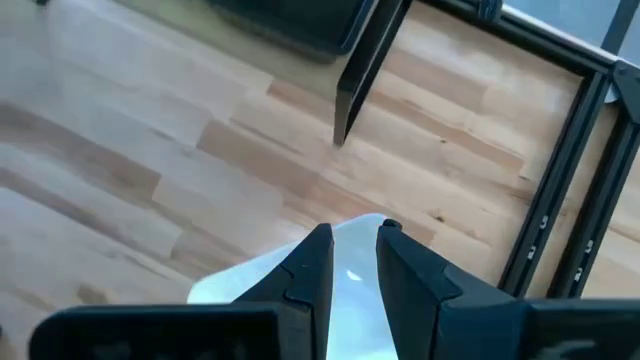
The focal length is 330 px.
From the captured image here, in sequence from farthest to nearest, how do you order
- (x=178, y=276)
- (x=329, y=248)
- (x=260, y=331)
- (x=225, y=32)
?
(x=178, y=276), (x=225, y=32), (x=329, y=248), (x=260, y=331)

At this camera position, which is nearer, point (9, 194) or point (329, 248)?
point (329, 248)

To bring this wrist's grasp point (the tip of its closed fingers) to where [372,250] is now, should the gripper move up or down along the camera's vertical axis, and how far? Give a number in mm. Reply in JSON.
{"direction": "down", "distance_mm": 56}

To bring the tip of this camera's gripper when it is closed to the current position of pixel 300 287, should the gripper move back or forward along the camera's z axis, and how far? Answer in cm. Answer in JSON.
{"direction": "back", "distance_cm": 4.6}

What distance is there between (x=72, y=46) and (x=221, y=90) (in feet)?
0.614

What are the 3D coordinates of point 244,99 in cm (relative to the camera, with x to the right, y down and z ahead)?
(-9.5, -9.5, 37.7)

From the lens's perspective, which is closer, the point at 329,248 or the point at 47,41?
the point at 329,248

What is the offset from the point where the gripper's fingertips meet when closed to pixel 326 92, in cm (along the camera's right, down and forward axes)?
(-1.0, -8.0, 11.7)

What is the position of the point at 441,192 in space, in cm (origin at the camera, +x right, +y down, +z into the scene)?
(13.2, 1.3, 37.1)

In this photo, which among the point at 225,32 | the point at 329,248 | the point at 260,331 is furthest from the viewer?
the point at 225,32

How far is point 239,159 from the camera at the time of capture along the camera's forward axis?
1.215 ft

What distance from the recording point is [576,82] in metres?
0.386

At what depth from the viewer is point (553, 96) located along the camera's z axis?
0.384m

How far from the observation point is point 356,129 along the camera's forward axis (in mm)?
376

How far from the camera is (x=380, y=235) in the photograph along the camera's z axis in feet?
0.319

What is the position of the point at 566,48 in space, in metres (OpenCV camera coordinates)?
(0.277, -0.153, 0.370)

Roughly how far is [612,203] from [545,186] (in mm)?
74

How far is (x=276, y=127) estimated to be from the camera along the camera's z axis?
0.375 m

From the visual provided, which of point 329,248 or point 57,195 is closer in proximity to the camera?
point 329,248

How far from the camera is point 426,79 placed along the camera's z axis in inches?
15.06

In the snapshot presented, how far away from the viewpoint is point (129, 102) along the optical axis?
375mm

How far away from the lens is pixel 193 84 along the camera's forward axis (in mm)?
378

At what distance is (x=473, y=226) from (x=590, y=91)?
20.6 cm

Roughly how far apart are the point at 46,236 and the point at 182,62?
0.816 feet

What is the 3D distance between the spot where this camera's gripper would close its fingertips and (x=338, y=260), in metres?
0.254

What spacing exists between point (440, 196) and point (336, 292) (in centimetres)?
16.0

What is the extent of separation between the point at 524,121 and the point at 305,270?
1.318 ft
